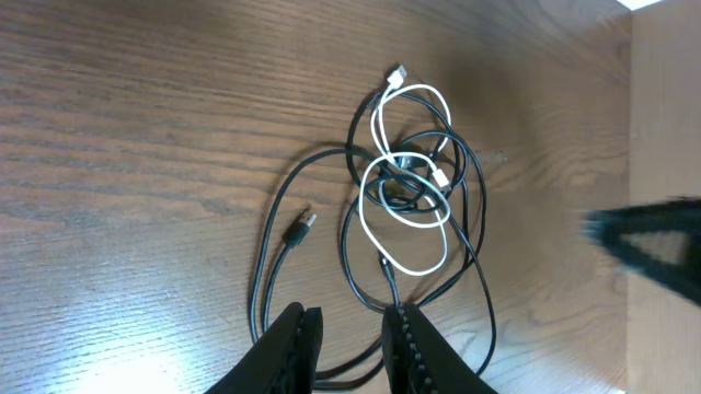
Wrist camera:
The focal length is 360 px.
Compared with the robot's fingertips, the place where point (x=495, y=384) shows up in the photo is lower.
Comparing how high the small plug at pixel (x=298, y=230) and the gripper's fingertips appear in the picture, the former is higher.
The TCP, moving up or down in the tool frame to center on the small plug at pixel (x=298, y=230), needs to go 0.08 m down.
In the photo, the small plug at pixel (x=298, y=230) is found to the left of the gripper.
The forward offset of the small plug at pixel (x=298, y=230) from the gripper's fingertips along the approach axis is 0.18 m.
